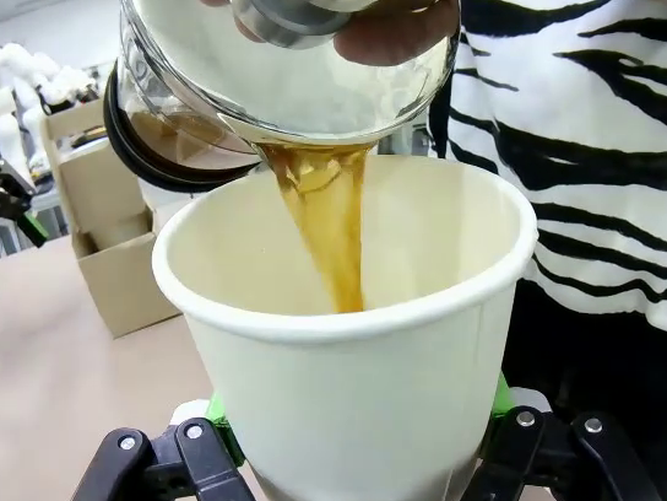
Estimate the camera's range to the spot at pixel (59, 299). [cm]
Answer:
49.7 cm.
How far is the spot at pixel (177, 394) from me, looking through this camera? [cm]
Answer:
32.6 cm.
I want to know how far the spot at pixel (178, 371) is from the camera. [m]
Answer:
0.355 m.
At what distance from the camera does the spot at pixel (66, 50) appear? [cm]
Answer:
498.2 cm.
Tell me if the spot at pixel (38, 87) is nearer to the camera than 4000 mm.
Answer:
Yes.
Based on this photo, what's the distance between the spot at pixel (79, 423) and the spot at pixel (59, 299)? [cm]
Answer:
25.8 cm.
